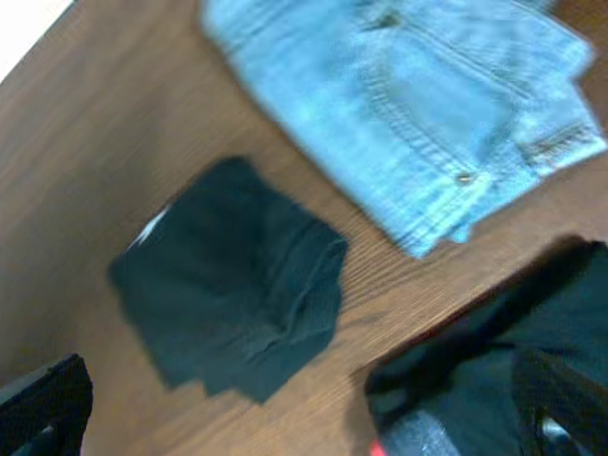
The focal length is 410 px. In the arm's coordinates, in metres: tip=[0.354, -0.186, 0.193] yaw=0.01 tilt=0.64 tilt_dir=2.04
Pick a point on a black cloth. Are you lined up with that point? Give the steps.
Black cloth: at (582, 314)
Spot straight below the gripper: (376, 314)
Gap right in the picture ≈ 0.117 m
Gap up in the picture ≈ 0.004 m
Picture right, in the arm's axes = (cos(yaw), sin(yaw)) = (cos(0.01), sin(0.01)) = (1.000, 0.010)
Picture up, in the arm's axes = (-sin(yaw), cos(yaw)) = (-0.010, 1.000)
Move = gap right × picture right + gap up × picture up = 0.117 × (1.000, 0.010) + 0.004 × (-0.010, 1.000) = (0.117, 0.005) m
New position = tip + move = (0.354, -0.186) + (0.117, 0.005) = (0.471, -0.181) m
Length of the move = √(0.117² + 0.005²) = 0.117 m
Lined up (within 0.02 m)? 0.117 ≥ 0.02, so no
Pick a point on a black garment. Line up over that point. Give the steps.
Black garment: at (227, 280)
Spot straight below the gripper: (376, 314)
Gap right in the picture ≈ -0.098 m
Gap up in the picture ≈ 0.023 m
Picture right, in the arm's axes = (cos(yaw), sin(yaw)) = (cos(0.01), sin(0.01)) = (1.000, 0.010)
Picture up, in the arm's axes = (-sin(yaw), cos(yaw)) = (-0.010, 1.000)
Move = gap right × picture right + gap up × picture up = -0.098 × (1.000, 0.010) + 0.023 × (-0.010, 1.000) = (-0.098, 0.022) m
New position = tip + move = (0.354, -0.186) + (-0.098, 0.022) = (0.256, -0.164) m
Length of the move = √((-0.098)² + 0.022²) = 0.100 m
Lined up to begin with (within 0.02 m)? 0.100 ≥ 0.02, so no
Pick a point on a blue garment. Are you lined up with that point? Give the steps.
Blue garment: at (418, 90)
Spot straight below the gripper: (376, 314)
Gap right in the picture ≈ 0.034 m
Gap up in the picture ≈ 0.140 m
Picture right, in the arm's axes = (cos(yaw), sin(yaw)) = (cos(0.01), sin(0.01)) = (1.000, 0.010)
Picture up, in the arm's axes = (-sin(yaw), cos(yaw)) = (-0.010, 1.000)
Move = gap right × picture right + gap up × picture up = 0.034 × (1.000, 0.010) + 0.140 × (-0.010, 1.000) = (0.033, 0.140) m
New position = tip + move = (0.354, -0.186) + (0.033, 0.140) = (0.387, -0.046) m
Length of the move = √(0.033² + 0.140²) = 0.144 m
Lined up (within 0.02 m)? 0.144 ≥ 0.02, so no
